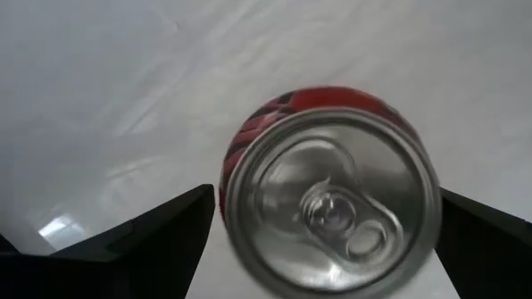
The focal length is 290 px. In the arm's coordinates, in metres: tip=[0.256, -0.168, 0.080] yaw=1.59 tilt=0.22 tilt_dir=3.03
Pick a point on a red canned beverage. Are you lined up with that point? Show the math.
Red canned beverage: pixel (329, 201)
Spot straight below the gripper: (315, 196)
Offset right in the image ≈ 0.000 m
Offset up in the image ≈ 0.008 m
Image right, in the arm's axes = (cos(yaw), sin(yaw)) = (cos(1.59), sin(1.59)) = (-0.019, 1.000)
Image up, in the arm's axes = (-sin(yaw), cos(yaw)) = (-1.000, -0.019)
Move = offset right × image right + offset up × image up = 0.000 × (-0.019, 1.000) + 0.008 × (-1.000, -0.019) = (-0.008, 0.000) m
New position = tip + move = (0.256, -0.168) + (-0.008, 0.000) = (0.248, -0.168) m
Length of the move = √((-0.008)² + 0.000²) = 0.008 m
Lined up (within 0.02 m)? 0.008 < 0.02, so yes
